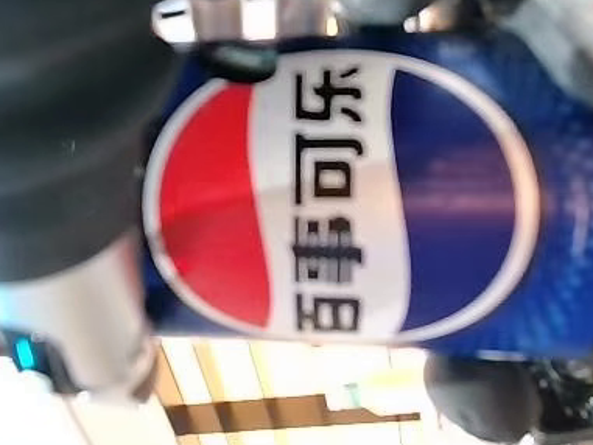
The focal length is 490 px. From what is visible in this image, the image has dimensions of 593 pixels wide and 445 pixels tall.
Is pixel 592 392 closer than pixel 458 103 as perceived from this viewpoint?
No

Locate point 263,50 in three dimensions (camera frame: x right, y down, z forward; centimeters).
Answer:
(-0.6, -3.3, 9.5)

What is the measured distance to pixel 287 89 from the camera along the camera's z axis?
92 millimetres

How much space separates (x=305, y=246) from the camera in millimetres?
93

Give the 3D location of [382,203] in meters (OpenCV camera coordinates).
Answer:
(0.015, -0.004, 0.091)

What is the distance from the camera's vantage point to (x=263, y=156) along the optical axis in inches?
3.57

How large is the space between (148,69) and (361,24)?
0.171ft

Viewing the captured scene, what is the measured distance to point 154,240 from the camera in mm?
93

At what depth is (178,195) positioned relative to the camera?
91 mm

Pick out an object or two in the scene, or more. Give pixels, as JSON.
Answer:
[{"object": "label", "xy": [372, 198]}]

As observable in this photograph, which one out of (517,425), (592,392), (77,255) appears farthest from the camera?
(592,392)

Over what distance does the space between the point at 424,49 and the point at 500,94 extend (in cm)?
1.6

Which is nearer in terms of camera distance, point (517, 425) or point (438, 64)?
point (438, 64)

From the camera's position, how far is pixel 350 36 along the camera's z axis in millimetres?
97

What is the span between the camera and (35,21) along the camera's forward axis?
0.046 metres

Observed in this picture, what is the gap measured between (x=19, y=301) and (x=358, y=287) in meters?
0.059

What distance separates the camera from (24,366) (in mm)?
86

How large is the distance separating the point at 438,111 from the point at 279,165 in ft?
0.097
